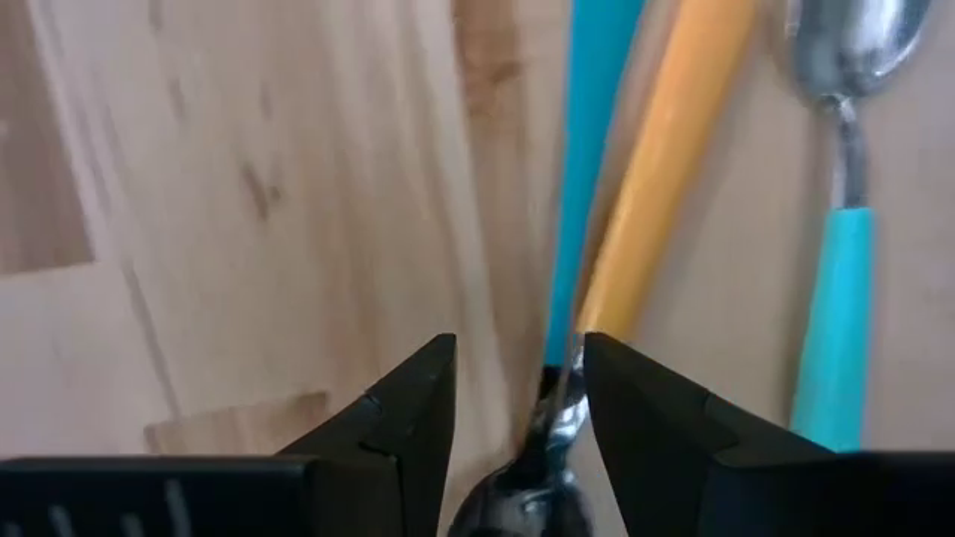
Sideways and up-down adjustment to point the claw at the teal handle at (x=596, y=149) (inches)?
right: 0.7 and up: 1.7
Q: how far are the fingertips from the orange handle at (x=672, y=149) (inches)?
2.5
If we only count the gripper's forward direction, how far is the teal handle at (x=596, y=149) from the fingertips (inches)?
1.1
